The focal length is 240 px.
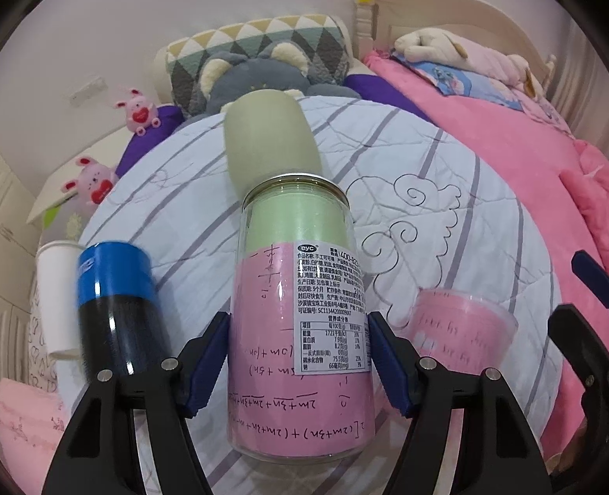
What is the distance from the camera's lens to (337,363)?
0.264ft

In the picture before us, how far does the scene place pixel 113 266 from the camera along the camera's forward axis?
0.116m

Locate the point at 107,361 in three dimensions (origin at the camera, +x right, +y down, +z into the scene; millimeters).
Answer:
(-103, 59, 83)

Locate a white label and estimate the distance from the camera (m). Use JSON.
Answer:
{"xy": [298, 328], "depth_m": 0.084}

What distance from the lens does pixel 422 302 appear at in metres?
0.108

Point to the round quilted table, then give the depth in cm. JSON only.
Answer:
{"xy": [439, 215], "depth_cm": 18.8}

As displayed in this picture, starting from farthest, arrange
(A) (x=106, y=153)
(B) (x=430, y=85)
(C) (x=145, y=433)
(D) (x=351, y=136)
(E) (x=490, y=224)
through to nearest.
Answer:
(A) (x=106, y=153) > (B) (x=430, y=85) > (D) (x=351, y=136) > (E) (x=490, y=224) > (C) (x=145, y=433)

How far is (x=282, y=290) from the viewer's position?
91 millimetres

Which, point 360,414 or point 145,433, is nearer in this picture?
point 360,414

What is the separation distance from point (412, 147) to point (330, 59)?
72.0 cm

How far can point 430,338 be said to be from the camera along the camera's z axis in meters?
0.094

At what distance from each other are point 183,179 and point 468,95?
1013 mm

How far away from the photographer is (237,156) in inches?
6.40

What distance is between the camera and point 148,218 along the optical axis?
20.1 centimetres

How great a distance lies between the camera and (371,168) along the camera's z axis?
0.218m

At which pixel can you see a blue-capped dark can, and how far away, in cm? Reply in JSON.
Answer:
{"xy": [119, 309], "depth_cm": 10.3}

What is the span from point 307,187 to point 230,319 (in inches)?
3.01

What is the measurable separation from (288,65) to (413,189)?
680 millimetres

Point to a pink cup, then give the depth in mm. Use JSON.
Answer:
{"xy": [462, 328], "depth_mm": 88}

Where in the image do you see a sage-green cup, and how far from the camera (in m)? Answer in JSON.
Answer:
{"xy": [271, 137], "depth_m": 0.156}

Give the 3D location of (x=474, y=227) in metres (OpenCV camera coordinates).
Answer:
(0.156, -0.019, 0.180)

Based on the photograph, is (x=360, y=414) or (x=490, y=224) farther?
(x=490, y=224)

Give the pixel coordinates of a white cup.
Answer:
[56,293]
